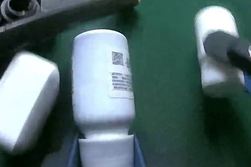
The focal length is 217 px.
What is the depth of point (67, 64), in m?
0.145
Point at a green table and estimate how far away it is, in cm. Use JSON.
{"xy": [178, 112], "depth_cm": 14.7}
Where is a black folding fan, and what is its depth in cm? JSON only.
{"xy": [24, 27], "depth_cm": 10.1}
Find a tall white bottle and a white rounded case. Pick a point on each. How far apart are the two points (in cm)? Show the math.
Tall white bottle: at (103, 77), depth ≈ 10.6 cm
White rounded case: at (18, 101), depth ≈ 9.2 cm
Offset across the image ≈ 4.0 cm
Depth offset = 10.6 − 9.2 = 1.4 cm
Distance = √(offset across the image² + depth offset²) = √(4.0² + 1.4²) = 4.2 cm
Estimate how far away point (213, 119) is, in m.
0.150
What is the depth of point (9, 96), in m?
0.092
